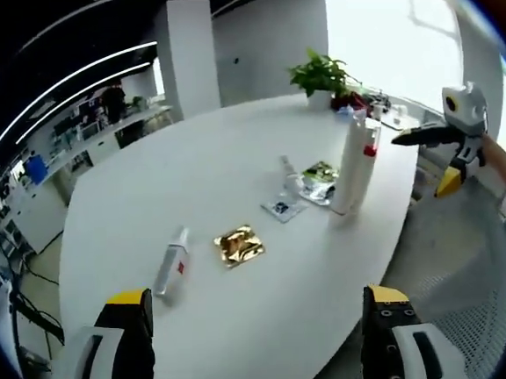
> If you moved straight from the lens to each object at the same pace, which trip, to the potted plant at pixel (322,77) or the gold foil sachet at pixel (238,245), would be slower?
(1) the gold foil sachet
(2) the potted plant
2
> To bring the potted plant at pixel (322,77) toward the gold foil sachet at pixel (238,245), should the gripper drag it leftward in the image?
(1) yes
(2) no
1
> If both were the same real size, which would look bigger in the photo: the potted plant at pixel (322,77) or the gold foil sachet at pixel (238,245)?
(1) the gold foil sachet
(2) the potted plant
1
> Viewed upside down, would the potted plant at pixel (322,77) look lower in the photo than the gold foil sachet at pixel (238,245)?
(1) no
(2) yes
2
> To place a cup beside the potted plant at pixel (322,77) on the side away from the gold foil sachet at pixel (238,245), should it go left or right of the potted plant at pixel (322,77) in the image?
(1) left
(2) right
2
